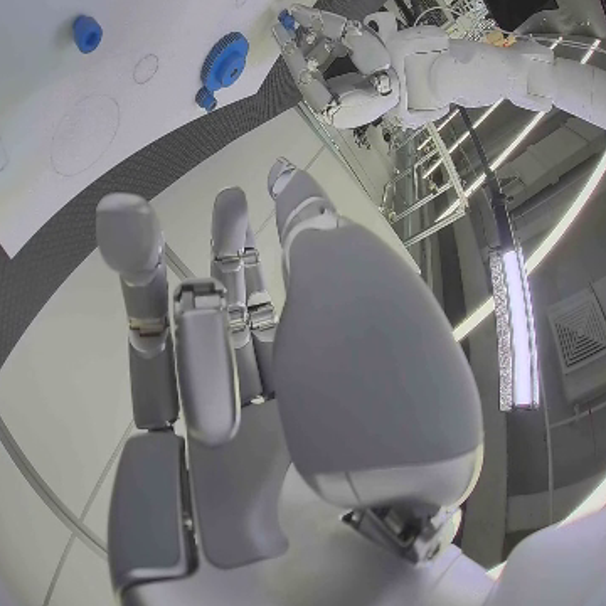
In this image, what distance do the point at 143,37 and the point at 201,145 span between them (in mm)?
251

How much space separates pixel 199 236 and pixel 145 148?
80.1 cm

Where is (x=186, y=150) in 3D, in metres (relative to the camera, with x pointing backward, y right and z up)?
(-0.289, -0.183, 0.183)

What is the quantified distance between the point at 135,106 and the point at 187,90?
6.6 cm

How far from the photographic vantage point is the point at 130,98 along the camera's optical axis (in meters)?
0.121

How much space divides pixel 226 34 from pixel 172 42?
6.8cm

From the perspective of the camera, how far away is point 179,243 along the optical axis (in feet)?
3.003

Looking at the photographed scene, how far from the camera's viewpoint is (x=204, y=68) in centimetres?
16.5

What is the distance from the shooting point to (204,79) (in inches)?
6.87

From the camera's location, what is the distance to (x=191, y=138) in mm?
275

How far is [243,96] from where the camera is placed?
0.960 feet

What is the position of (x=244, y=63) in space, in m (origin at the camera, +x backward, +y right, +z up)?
(-0.188, -0.066, 0.211)

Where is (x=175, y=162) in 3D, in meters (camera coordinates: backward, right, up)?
(-0.288, -0.198, 0.167)

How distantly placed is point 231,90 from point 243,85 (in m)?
0.025

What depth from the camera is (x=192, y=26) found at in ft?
0.366

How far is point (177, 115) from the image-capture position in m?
0.196

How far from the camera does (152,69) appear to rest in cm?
11.7

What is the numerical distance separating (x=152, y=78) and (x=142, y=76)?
0.041ft
